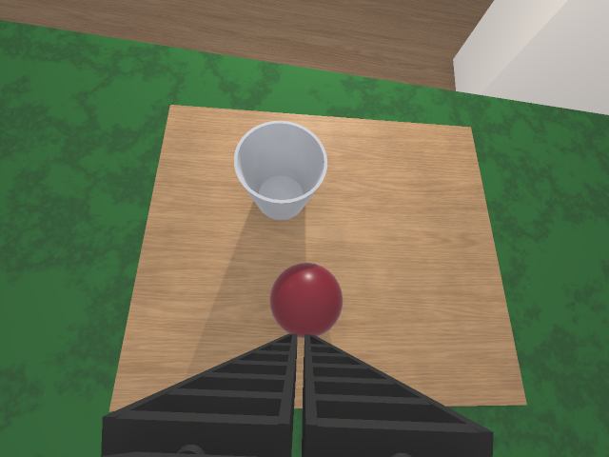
Should you shift left or right to be lined up with the surface at (484, 304)?
right
Should you shift left or right to be lined up with the cup at (280, 167)?
left
Should you shift left or right to be lined up with the surface at (569, 341)?
right
Should you shift left or right to be lined up with the surface at (14, 412)?
left
Current distance from fingertips to the ball at (305, 300)? (Unit: centimetres) No need to be exact. Number only.
11
wrist cam: the cup at (280, 167) above or below the jaws' center line, how far
(Unit: centimetres) No need to be exact. Number only. Positive means up.
12
